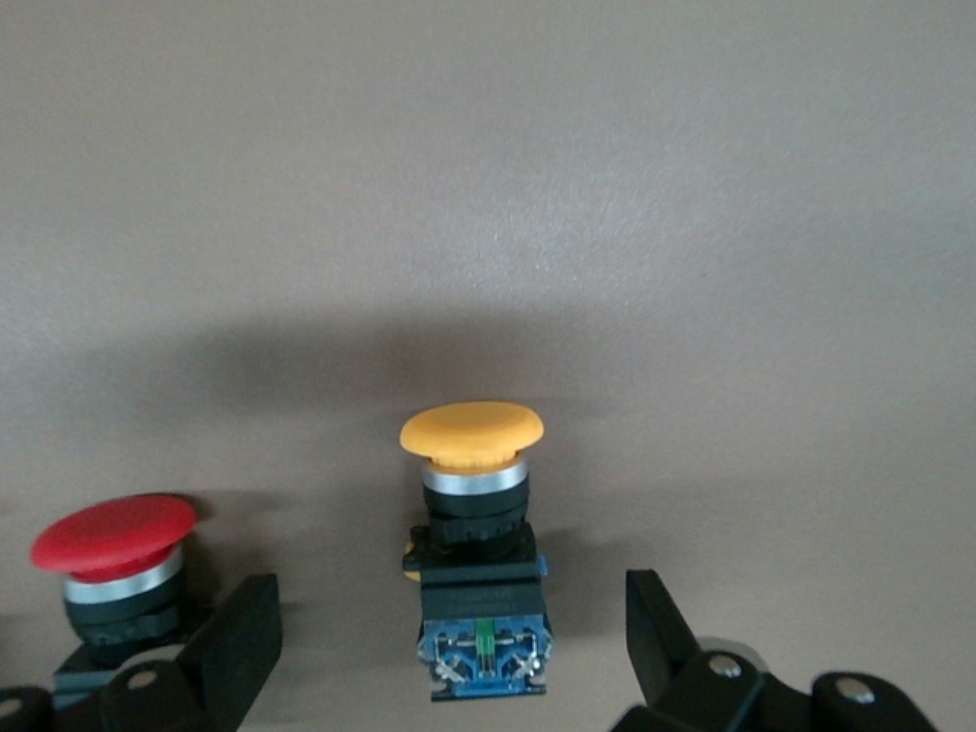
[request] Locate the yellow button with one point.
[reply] 471,520
